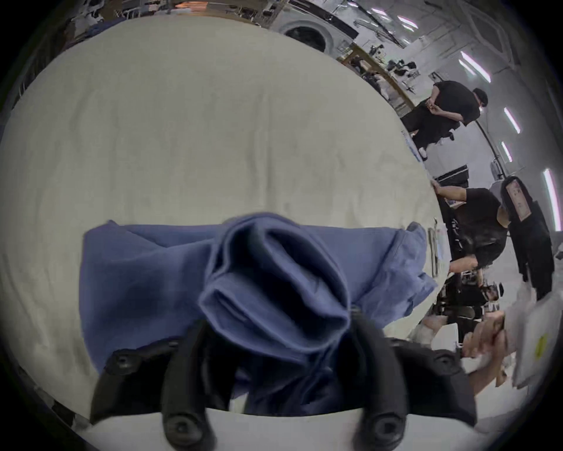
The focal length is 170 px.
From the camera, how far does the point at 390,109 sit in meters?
0.72

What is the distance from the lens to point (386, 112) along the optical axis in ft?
1.84
